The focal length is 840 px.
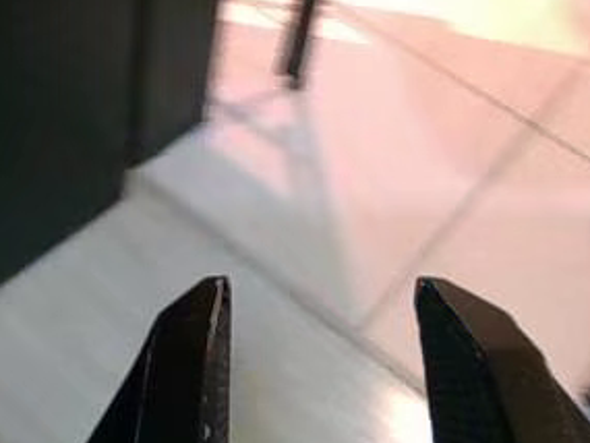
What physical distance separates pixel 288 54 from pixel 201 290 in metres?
1.070

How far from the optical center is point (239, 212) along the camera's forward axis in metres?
1.059

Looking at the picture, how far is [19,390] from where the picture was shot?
86.0cm

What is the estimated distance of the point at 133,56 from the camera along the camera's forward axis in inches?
34.70

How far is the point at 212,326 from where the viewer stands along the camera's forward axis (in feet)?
0.316

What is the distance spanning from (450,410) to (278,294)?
0.901 metres

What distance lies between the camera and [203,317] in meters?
0.098

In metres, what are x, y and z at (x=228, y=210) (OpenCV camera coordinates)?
(-0.084, -0.015, 1.058)

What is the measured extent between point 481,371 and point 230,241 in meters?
0.948

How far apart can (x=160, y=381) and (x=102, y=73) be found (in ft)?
2.648

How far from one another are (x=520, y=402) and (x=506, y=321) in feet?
0.057

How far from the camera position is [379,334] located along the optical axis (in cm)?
99.0

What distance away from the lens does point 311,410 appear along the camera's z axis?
911mm

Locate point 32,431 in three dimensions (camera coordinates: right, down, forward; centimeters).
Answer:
(-26.5, 21.1, 83.8)

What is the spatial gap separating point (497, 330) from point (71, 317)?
2.868 feet

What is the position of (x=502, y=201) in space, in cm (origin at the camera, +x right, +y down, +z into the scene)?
(28.4, -2.8, 116.9)

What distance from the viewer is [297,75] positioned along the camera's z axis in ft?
3.899

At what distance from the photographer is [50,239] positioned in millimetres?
953
